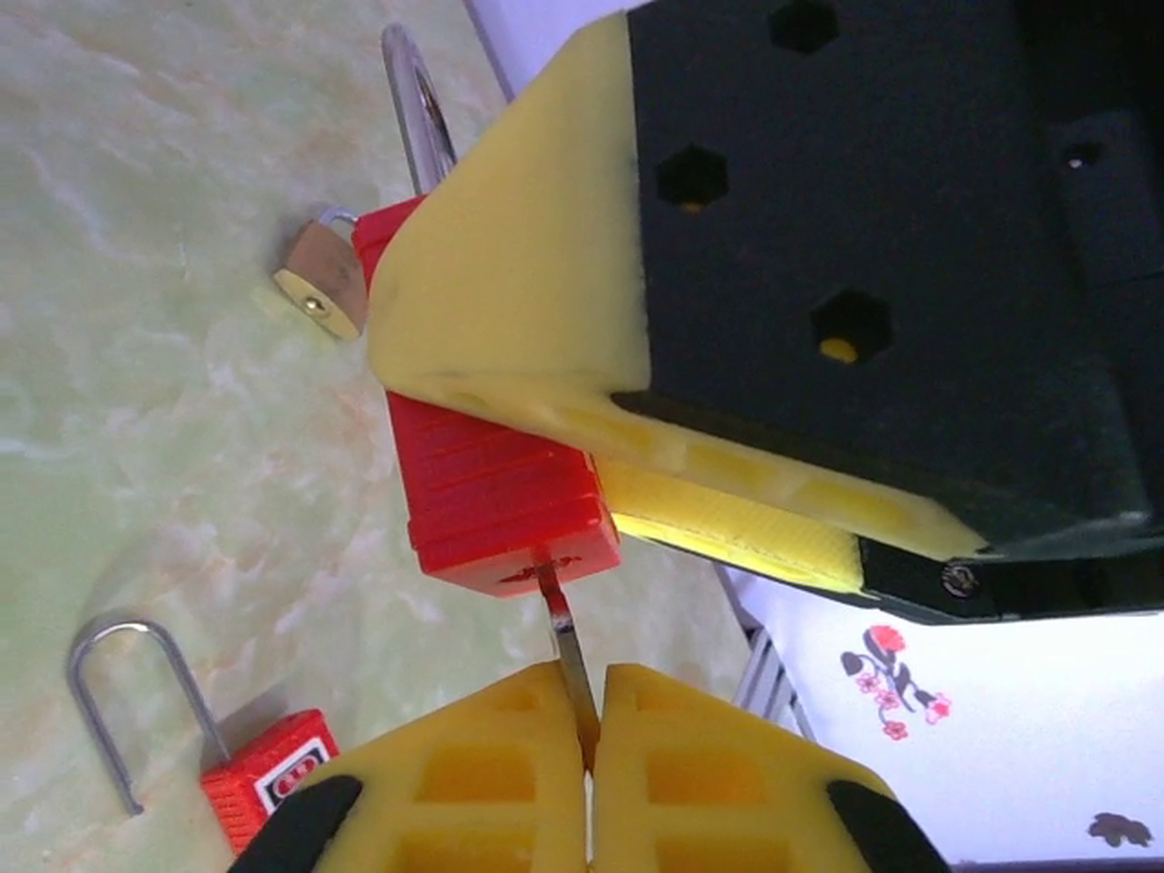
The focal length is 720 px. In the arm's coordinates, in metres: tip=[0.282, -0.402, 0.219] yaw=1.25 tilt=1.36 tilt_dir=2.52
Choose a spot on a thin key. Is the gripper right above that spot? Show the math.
Thin key: at (571, 664)
Going straight down, the gripper lands at: (590, 659)
Offset right in the picture ≈ -0.012 m
Offset up in the picture ≈ -0.007 m
Picture right, in the arm's axes = (cos(yaw), sin(yaw)) = (cos(1.25), sin(1.25)) = (0.315, 0.949)
Picture up, in the arm's axes = (-sin(yaw), cos(yaw)) = (-0.949, 0.315)
Move = offset right × picture right + offset up × picture up = -0.012 × (0.315, 0.949) + (-0.007) × (-0.949, 0.315) = (0.003, -0.014) m
New position = tip + move = (0.282, -0.402) + (0.003, -0.014) = (0.285, -0.416) m
Length of the move = √(0.003² + (-0.014)²) = 0.014 m
Lined up (within 0.02 m)? 0.014 < 0.02, so yes
